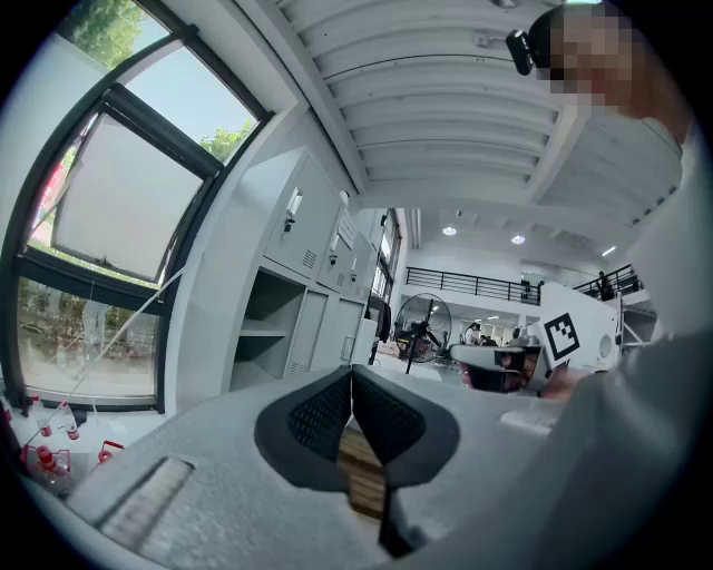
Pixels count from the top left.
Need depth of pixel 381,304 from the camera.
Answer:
I'd estimate 315.8 cm.
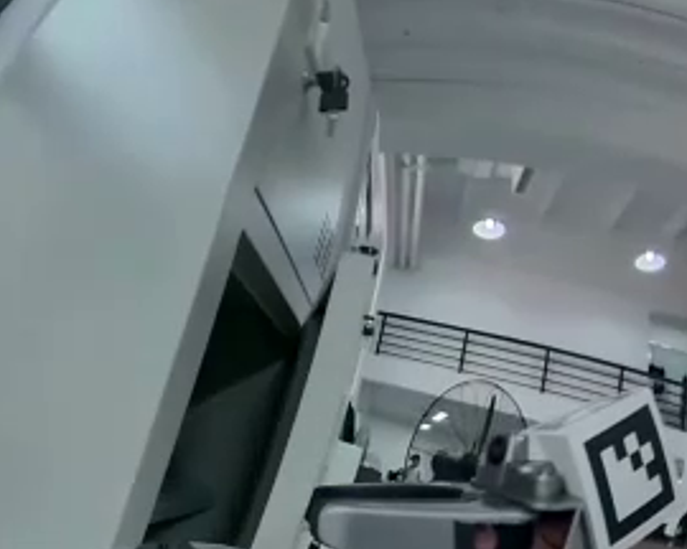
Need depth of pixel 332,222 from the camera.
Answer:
I'd estimate 49.1 cm.
